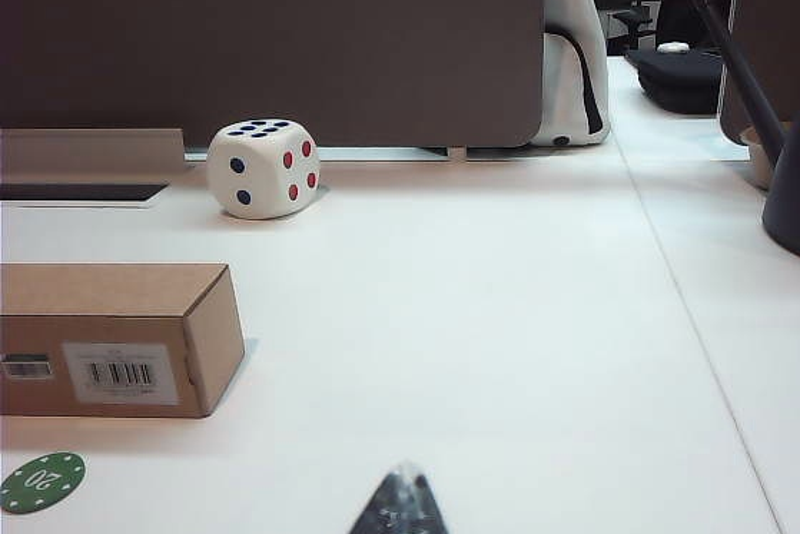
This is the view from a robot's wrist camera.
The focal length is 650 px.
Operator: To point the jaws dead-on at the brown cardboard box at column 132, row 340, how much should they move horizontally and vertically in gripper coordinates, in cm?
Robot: Move 17.6 cm to the left and 15.7 cm down.
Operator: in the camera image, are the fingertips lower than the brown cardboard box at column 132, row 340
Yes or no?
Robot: Yes.
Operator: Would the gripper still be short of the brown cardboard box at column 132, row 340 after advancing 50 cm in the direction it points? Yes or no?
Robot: No
